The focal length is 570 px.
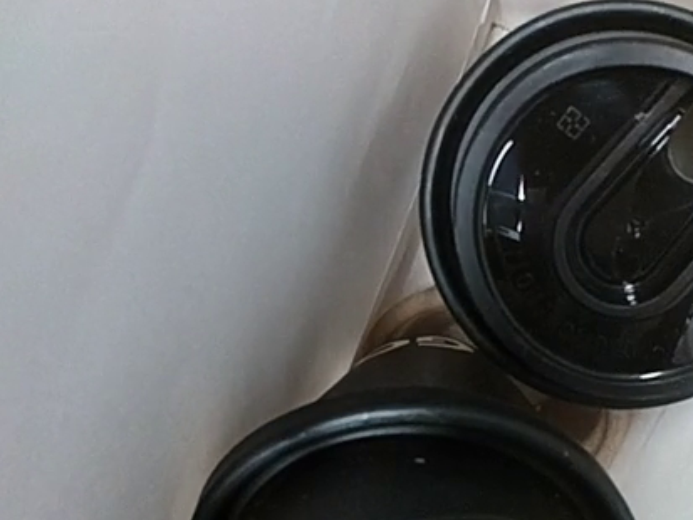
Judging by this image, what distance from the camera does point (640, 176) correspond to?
0.114m

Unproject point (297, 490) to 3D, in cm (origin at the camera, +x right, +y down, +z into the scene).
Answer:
(-0.8, 3.5, 8.2)

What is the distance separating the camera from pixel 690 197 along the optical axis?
0.366 feet

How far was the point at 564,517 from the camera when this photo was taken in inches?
2.96

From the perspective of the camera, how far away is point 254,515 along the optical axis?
0.083 metres

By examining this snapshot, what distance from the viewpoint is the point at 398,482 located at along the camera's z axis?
77 mm

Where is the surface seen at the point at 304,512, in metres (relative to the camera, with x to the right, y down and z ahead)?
(-0.007, 0.037, 0.077)

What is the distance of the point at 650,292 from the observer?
11.7cm

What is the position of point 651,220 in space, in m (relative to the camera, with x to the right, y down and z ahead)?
(0.069, -0.010, 0.115)

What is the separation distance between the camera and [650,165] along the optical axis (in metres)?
0.113

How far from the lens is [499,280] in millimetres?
128

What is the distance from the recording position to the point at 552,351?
0.415ft
